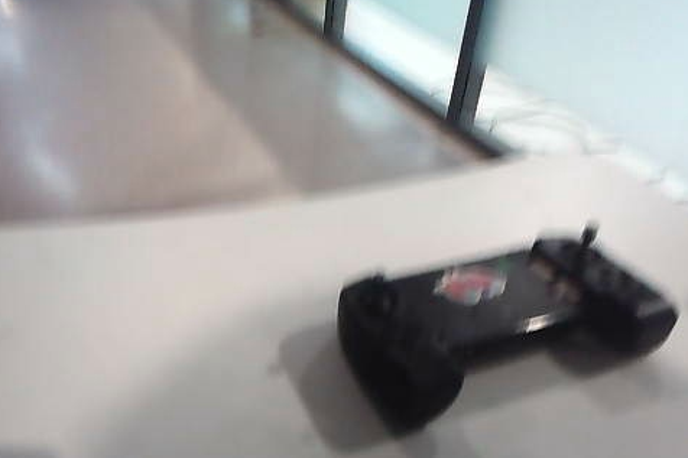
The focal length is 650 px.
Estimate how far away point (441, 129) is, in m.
2.56
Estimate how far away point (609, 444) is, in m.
0.40
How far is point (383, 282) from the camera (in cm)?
44.6
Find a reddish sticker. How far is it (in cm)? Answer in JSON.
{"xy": [461, 285], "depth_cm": 46.6}
